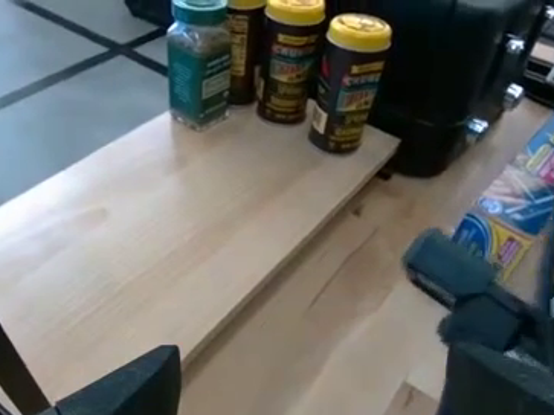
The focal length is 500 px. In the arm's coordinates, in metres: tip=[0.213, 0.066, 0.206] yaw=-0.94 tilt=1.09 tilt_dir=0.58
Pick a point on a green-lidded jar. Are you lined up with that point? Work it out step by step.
Green-lidded jar: pixel (200, 43)
Spot straight below the gripper: below the picture
Offset right in the picture ≈ -0.054 m
Offset up in the picture ≈ 0.355 m
Picture right, in the arm's axes = (cos(yaw), sin(yaw)) = (cos(-0.94), sin(-0.94)) = (0.590, -0.808)
Picture up, in the arm's axes = (-sin(yaw), cos(yaw)) = (0.808, 0.590)
Move = offset right × picture right + offset up × picture up = -0.054 × (0.590, -0.808) + 0.355 × (0.808, 0.590) = (0.255, 0.253) m
Goal = tip + move = (0.213, 0.066) + (0.255, 0.253) = (0.468, 0.319) m
Distance to move = √(0.255² + 0.253²) = 0.359 m
Lined up (within 0.02 m)? 0.359 ≥ 0.02, so no
